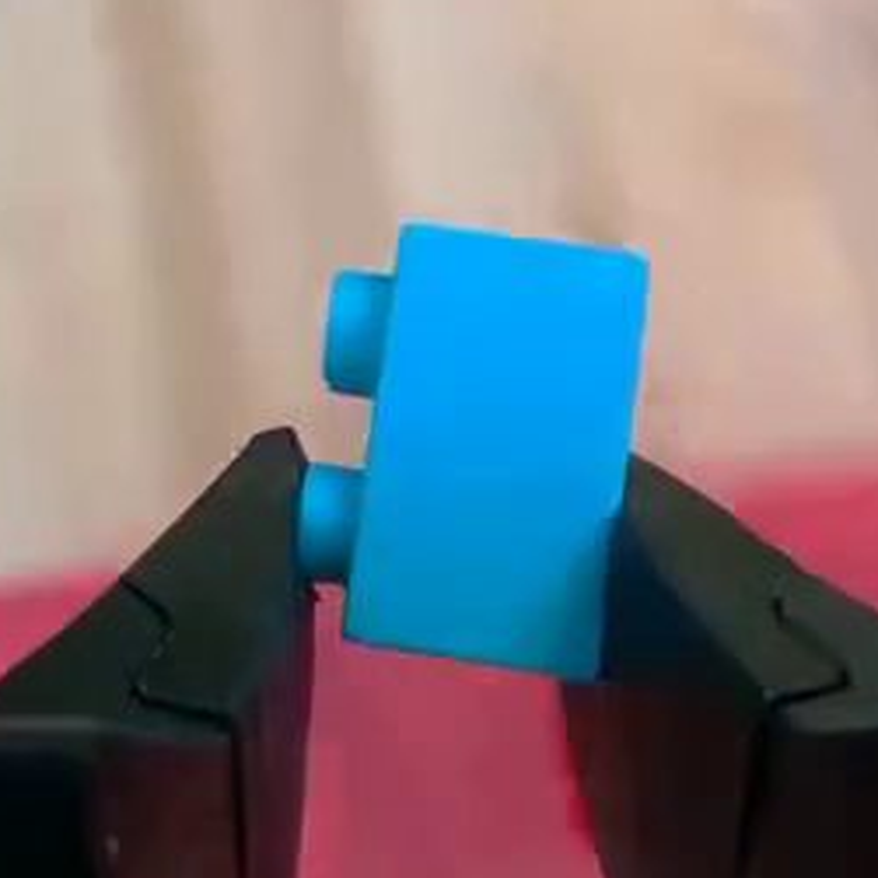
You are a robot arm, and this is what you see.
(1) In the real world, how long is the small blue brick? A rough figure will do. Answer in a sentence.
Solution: I'd put the small blue brick at 34 millimeters.
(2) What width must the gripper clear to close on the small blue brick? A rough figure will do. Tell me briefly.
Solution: Just about 21 millimeters.
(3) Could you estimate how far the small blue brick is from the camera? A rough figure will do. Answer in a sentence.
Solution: I'd say 91 millimeters.
